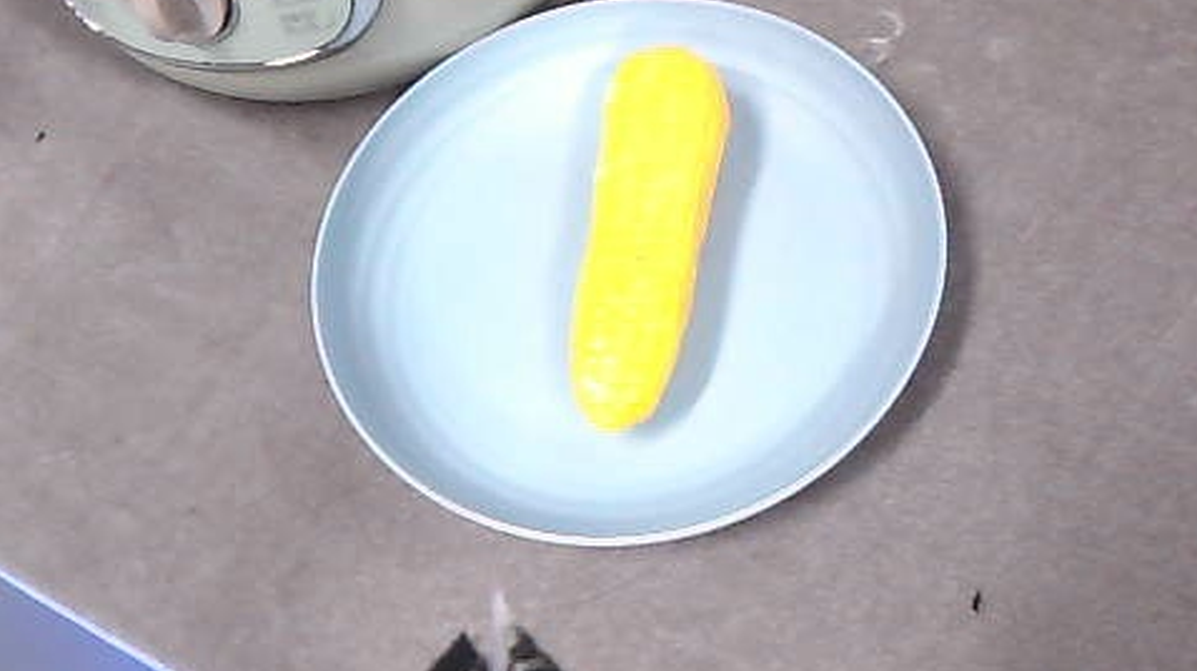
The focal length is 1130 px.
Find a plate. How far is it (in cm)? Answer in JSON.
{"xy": [424, 269], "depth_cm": 39.3}
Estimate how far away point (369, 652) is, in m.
0.349
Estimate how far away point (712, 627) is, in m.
0.330
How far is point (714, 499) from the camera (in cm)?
33.3
